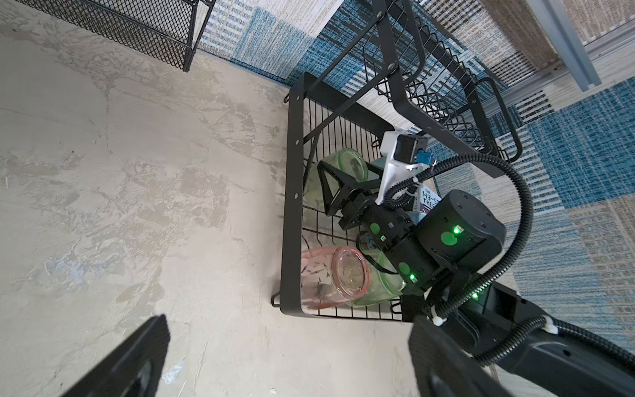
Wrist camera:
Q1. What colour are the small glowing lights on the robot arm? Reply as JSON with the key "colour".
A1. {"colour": "green"}

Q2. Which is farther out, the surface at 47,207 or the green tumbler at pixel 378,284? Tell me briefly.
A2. Probably the green tumbler at pixel 378,284.

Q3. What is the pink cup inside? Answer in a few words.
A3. A black wire rack

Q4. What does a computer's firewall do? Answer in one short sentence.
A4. It filters network traffic to block unwanted connections.

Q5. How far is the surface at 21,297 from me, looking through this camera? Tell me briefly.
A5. It's roughly 0.225 m from the lens.

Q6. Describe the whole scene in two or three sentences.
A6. A black robot arm with glowing green lights reaches over a black wire rack holding clear tinted cups. The rack stands on a pale, mottled surface, with a blue, white and beige patterned covering beside it. Dark, blurry gripper fingers show along the bottom edge of the photo.

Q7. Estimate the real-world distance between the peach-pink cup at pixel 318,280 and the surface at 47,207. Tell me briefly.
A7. They're about 0.319 m apart.

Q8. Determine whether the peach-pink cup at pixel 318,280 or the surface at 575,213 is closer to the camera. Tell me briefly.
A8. Going with the peach-pink cup at pixel 318,280.

